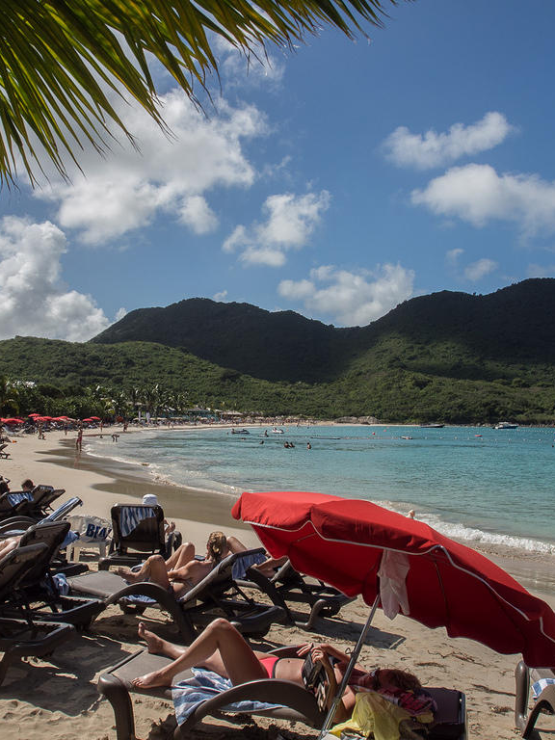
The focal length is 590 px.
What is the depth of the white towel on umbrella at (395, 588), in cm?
293.6
